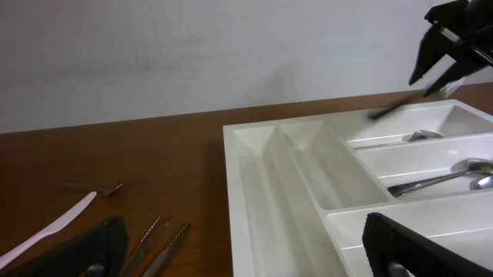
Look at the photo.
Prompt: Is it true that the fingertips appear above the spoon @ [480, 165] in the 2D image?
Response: no

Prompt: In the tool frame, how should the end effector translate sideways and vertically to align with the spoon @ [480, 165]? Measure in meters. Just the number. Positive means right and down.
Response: [+0.339, +0.121]

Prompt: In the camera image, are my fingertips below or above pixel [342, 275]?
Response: above

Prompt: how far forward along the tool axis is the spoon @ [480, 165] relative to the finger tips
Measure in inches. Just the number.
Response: 9.3

